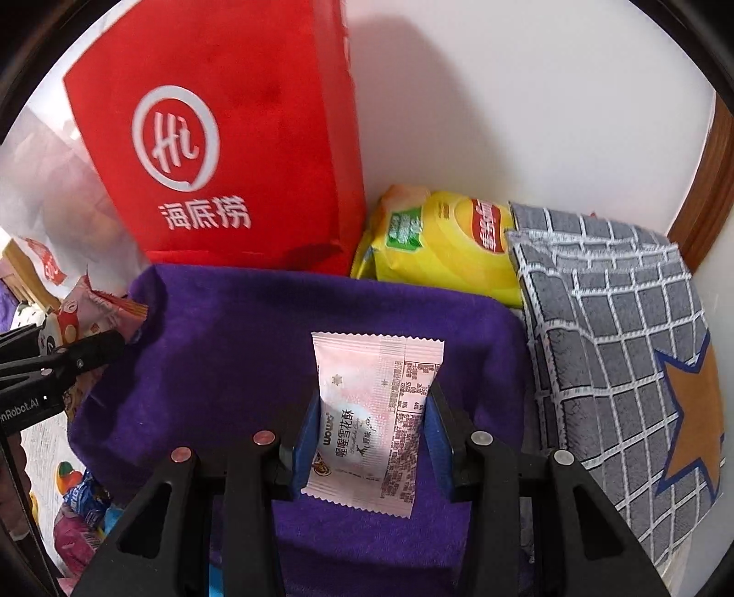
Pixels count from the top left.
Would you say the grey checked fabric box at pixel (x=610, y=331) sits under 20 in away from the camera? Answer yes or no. yes
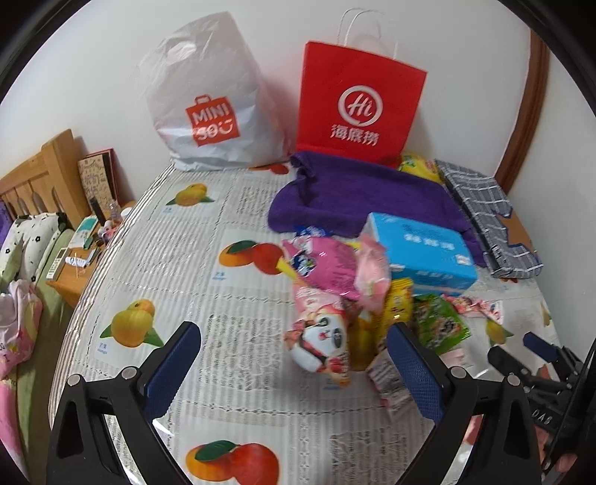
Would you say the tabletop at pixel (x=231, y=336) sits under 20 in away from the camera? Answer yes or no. yes
